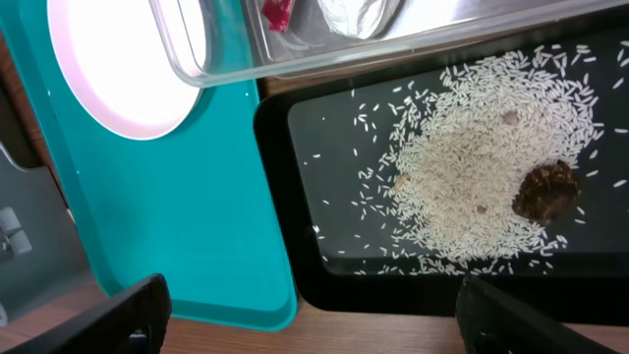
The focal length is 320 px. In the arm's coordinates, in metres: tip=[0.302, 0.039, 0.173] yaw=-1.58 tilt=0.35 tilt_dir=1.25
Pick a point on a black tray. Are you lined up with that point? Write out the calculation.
Black tray: at (580, 294)
Going straight down, the gripper lands at: (387, 152)
Gap right in the picture: about 0.145 m
Gap up in the picture: about -0.090 m
Picture right, in the arm's axes = (cos(yaw), sin(yaw)) = (cos(-1.58), sin(-1.58)) = (-0.009, -1.000)
Picture up, in the arm's axes = (-sin(yaw), cos(yaw)) = (1.000, -0.009)
Move = gap right * picture right + gap up * picture up = 0.145 * (-0.009, -1.000) + (-0.090) * (1.000, -0.009) = (-0.091, -0.144) m
Goal = tip + move = (0.302, 0.039) + (-0.091, -0.144) = (0.211, -0.105) m
Distance to move = sqrt((-0.091)^2 + (-0.144)^2) = 0.170 m
Lined up (within 0.02 m)? 0.170 >= 0.02, so no
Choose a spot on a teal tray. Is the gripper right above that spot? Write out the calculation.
Teal tray: at (169, 195)
Going straight down, the gripper lands at: (387, 152)
Gap right in the picture: about -0.233 m
Gap up in the picture: about -0.069 m
Picture right, in the arm's axes = (cos(yaw), sin(yaw)) = (cos(-1.58), sin(-1.58)) = (-0.009, -1.000)
Picture up, in the arm's axes = (-sin(yaw), cos(yaw)) = (1.000, -0.009)
Move = gap right * picture right + gap up * picture up = -0.233 * (-0.009, -1.000) + (-0.069) * (1.000, -0.009) = (-0.067, 0.234) m
Goal = tip + move = (0.302, 0.039) + (-0.067, 0.234) = (0.235, 0.273) m
Distance to move = sqrt((-0.067)^2 + 0.234^2) = 0.243 m
Lined up (within 0.02 m)? 0.243 >= 0.02, so no
